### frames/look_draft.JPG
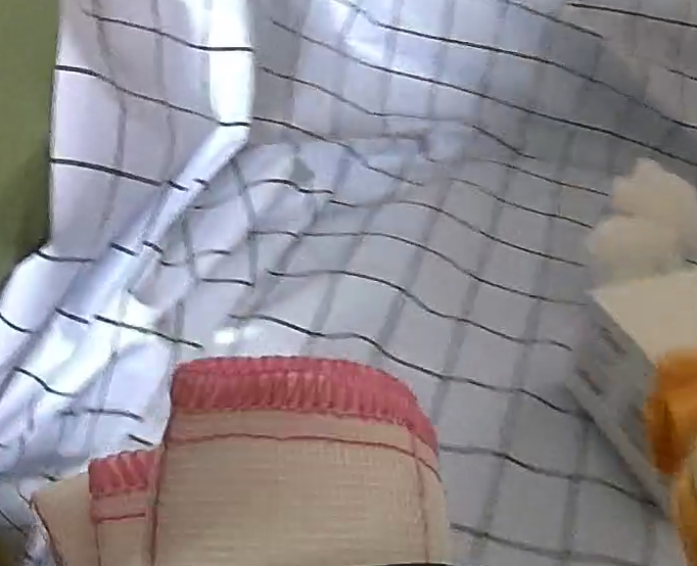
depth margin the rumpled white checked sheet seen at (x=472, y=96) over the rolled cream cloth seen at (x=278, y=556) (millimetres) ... 407
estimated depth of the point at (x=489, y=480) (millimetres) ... 278
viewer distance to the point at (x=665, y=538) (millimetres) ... 255
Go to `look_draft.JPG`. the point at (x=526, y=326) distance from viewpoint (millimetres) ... 344
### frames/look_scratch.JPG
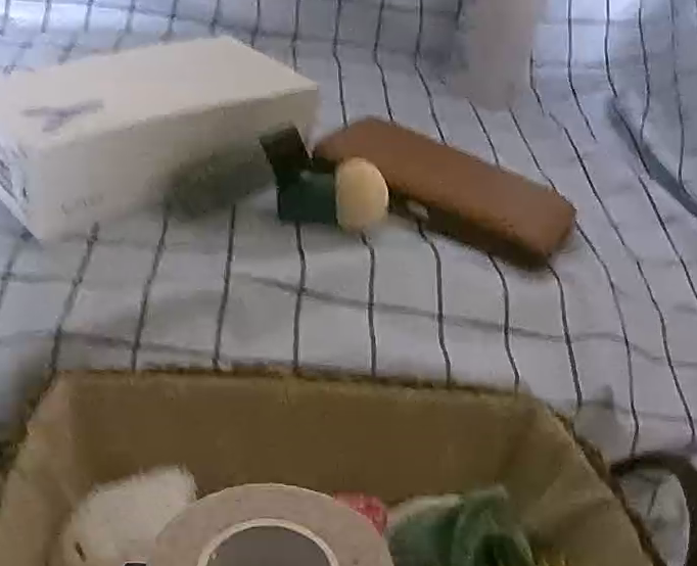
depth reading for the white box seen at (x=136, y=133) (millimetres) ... 358
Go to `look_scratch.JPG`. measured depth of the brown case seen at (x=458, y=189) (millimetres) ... 428
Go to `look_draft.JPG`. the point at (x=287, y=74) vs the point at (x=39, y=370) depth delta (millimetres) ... 127
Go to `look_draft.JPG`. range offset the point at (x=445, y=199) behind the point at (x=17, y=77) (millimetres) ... 149
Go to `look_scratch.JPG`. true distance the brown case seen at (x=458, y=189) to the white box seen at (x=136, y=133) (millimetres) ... 179
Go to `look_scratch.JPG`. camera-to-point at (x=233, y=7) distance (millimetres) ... 599
